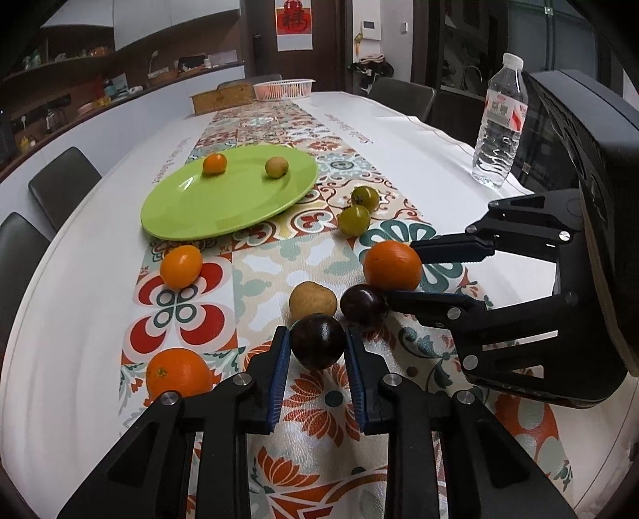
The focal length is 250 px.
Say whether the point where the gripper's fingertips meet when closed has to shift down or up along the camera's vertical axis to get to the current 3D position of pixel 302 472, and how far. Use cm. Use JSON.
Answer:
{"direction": "down", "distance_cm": 6.9}

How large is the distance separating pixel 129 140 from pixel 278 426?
190.0 cm

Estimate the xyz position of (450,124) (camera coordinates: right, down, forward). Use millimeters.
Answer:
(1205, -1318, 1679)

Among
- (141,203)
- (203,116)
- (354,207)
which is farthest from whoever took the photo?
(203,116)

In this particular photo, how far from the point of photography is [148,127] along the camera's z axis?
1.370m

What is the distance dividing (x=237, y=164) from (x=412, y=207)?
24.7 centimetres

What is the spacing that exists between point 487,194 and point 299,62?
7.807 ft

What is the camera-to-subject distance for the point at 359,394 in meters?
0.075

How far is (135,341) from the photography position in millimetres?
145

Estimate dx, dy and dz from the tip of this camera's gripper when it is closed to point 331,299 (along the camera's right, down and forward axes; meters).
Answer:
(0.009, -0.018, 0.015)

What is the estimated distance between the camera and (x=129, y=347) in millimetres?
141

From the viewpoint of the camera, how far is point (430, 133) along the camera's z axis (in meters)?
0.480

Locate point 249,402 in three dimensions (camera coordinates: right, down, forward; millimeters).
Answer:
(-22, 43, 70)

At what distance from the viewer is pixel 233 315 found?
6.42 inches

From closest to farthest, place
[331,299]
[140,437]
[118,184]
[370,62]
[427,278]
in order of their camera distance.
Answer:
1. [140,437]
2. [331,299]
3. [427,278]
4. [118,184]
5. [370,62]

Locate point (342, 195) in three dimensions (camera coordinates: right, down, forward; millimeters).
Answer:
(28, -84, 263)

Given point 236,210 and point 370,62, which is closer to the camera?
point 236,210

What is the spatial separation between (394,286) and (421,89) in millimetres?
748

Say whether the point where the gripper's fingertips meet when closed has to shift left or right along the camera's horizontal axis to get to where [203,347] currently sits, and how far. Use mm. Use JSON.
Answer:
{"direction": "left", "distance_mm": 75}

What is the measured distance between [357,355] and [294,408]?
0.186ft

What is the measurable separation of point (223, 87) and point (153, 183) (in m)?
0.736

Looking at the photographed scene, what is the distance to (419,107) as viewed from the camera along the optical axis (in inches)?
22.42

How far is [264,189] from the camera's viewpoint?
26.9cm

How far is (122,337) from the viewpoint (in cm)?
14.6

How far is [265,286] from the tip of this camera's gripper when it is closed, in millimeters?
66

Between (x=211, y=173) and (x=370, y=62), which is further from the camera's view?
(x=370, y=62)
